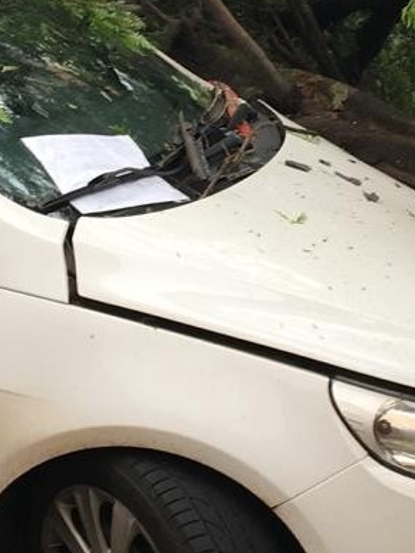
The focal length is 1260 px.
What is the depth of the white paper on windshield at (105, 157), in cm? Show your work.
Edge pixels: (22, 140), (189, 198)
Physical size ≈ 40.5 cm
Size in pixels = sqrt((189 - 22)^2 + (198 - 140)^2) = 177 px
Depth = focal length * physical size / size in pixels = 1260 * 40.5 / 177 = 288.3 cm
